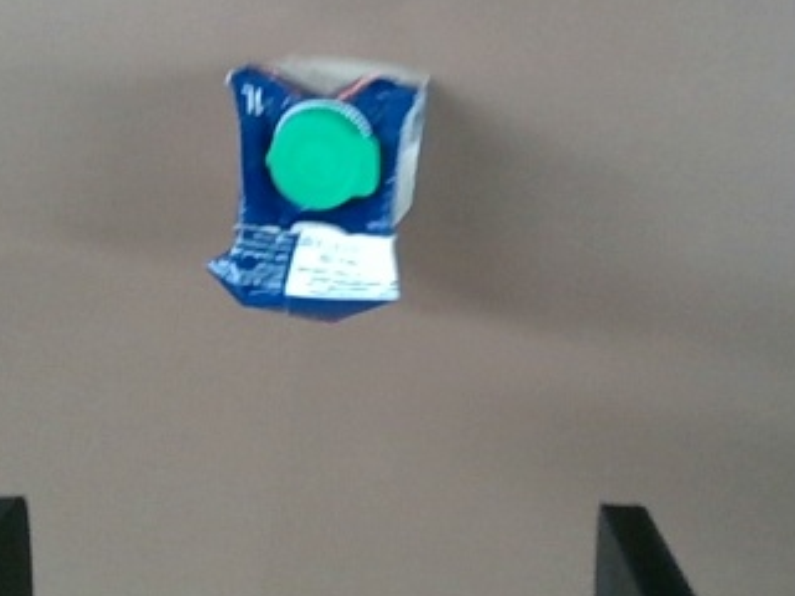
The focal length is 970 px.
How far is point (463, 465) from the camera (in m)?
0.518
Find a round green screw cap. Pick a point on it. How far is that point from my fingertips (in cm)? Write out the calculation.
Where the fingertips would meet: at (323, 527), depth ≈ 16.4 cm
Round green screw cap: at (321, 160), depth ≈ 30.0 cm
Ahead = object depth − fingertip depth = 30.0 − 16.4 = 13.6 cm
Right of the fingertips ≈ -0.9 cm
Down from the fingertips ≈ -6.5 cm
Total distance = √(ahead² + right² + down²) = √(13.6² + (-0.9)² + (-6.5)²) = 15.1 cm
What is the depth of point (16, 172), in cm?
50.8
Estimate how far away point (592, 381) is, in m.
0.508
